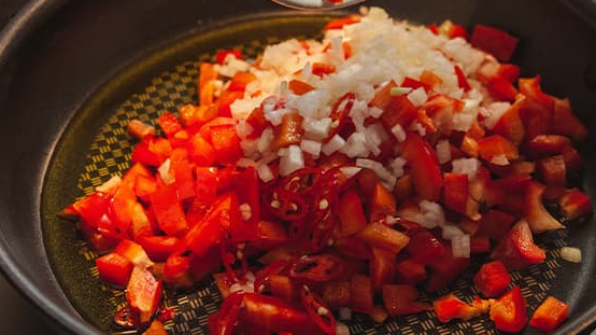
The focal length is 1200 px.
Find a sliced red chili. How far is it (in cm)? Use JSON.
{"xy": [316, 268], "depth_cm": 44.3}
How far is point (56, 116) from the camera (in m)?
0.505
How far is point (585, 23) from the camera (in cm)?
50.2
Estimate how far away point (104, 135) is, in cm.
50.3
